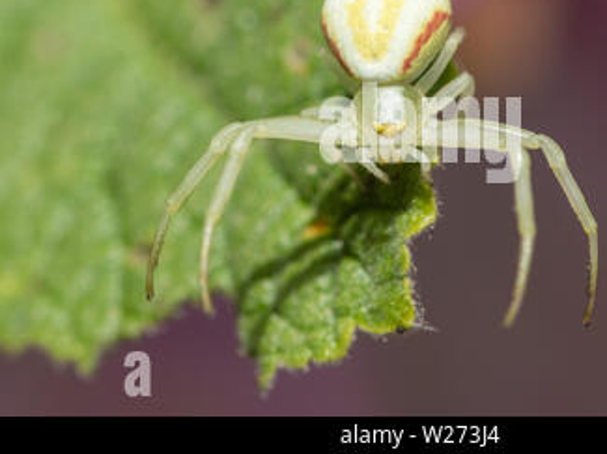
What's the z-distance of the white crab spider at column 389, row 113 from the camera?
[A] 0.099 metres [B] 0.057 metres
A
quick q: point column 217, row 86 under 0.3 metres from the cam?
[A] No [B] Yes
B
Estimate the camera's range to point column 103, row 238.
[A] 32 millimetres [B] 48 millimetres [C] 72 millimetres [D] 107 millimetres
D
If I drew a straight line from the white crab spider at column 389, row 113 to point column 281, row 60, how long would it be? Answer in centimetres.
1.0 centimetres
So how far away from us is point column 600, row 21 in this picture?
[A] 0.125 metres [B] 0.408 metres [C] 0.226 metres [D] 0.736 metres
A
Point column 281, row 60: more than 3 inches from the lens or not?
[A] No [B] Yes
B
